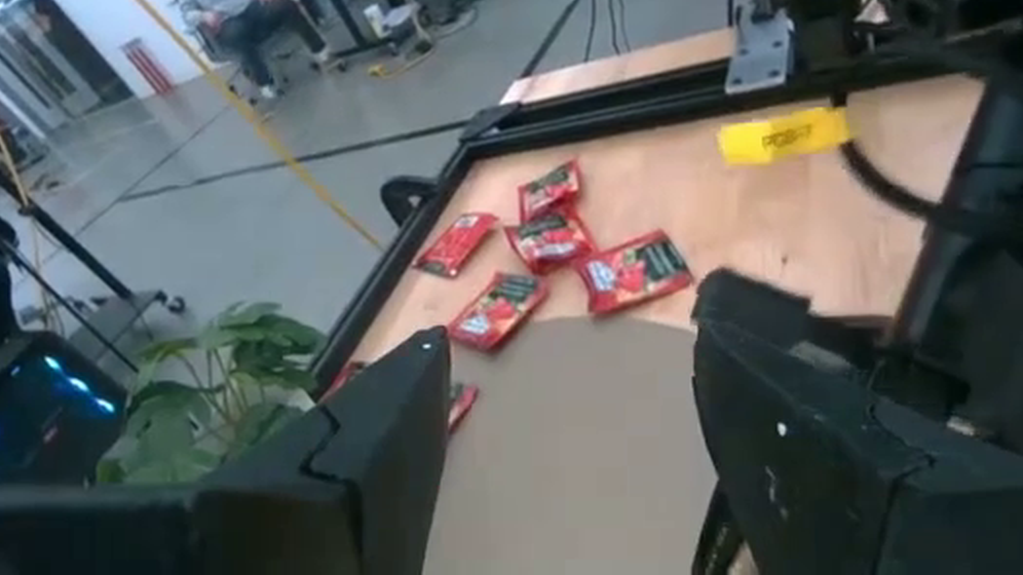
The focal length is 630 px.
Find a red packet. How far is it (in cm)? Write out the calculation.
Position in the image: (634, 273)
Endpoints: (587, 290), (681, 255)
Apparent size = sqrt((681 - 587)^2 + (290 - 255)^2) = 100 px
Real size ≈ 7.0 cm
Distance = focal length * real size / apparent size = 630 * 7.0 / 100 = 44.1 cm
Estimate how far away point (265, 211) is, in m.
3.398
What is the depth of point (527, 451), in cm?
37.8
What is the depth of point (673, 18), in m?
2.880
